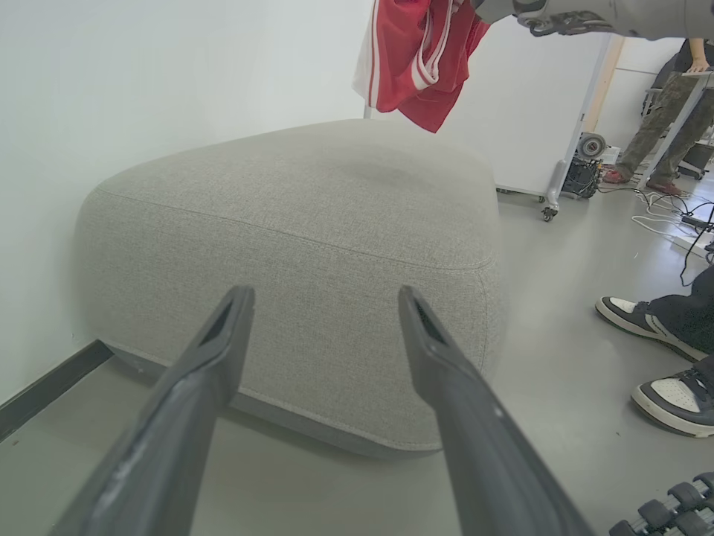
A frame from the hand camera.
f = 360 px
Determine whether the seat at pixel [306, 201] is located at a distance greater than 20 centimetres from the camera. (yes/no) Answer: yes
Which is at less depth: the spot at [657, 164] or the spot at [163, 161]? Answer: the spot at [163, 161]
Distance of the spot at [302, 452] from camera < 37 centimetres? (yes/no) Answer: no
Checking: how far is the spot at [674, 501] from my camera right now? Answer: ~34.8 centimetres
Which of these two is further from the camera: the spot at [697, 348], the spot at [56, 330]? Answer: the spot at [697, 348]
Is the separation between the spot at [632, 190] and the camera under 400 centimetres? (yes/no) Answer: yes
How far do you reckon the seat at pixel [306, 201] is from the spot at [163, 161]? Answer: ~25.4 centimetres
